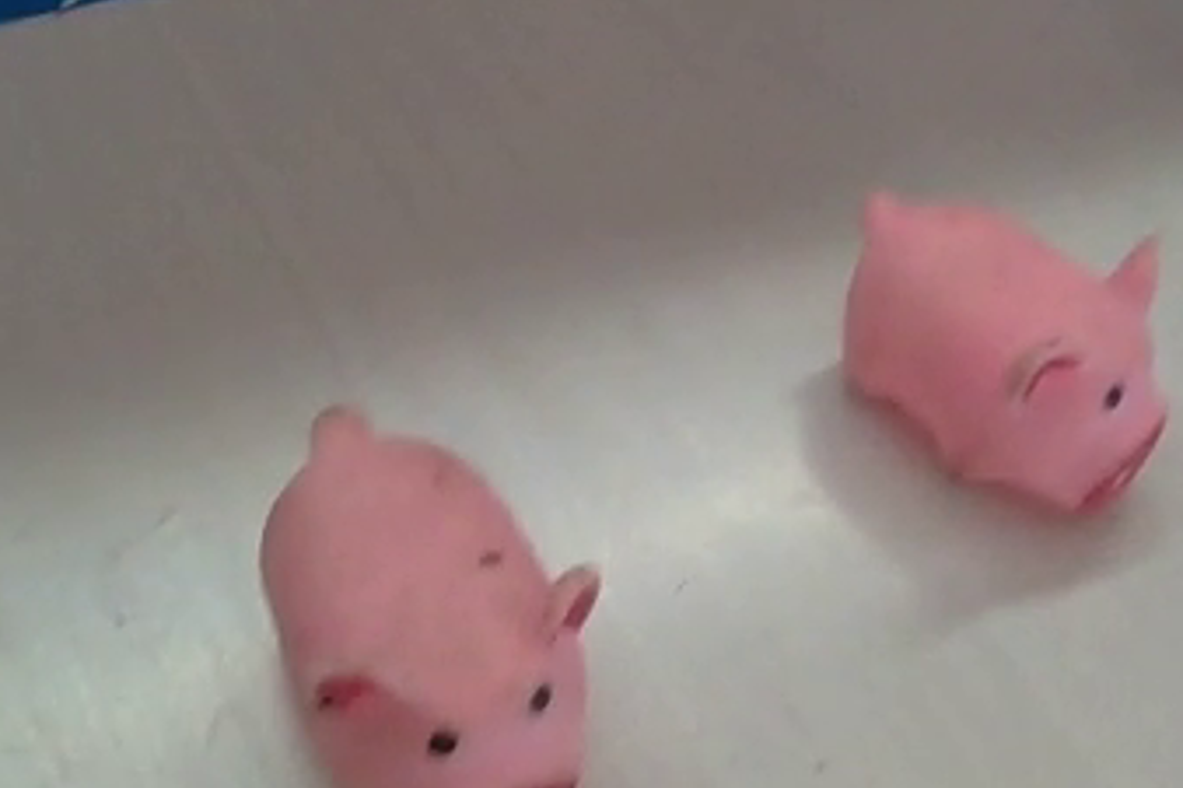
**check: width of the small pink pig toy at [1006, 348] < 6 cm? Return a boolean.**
True

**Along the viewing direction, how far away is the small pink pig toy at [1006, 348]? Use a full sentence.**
From the viewpoint of this photo, the small pink pig toy at [1006, 348] is 17.4 cm away.

